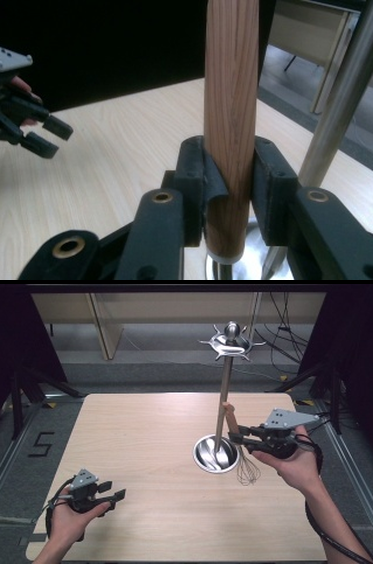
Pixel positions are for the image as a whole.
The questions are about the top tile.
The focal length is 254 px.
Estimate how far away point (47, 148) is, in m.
0.32
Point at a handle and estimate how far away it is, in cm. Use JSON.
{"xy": [231, 105], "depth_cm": 8.5}
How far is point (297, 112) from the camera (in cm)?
205.1
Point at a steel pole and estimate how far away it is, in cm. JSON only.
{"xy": [352, 87], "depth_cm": 14.7}
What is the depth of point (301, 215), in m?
0.07
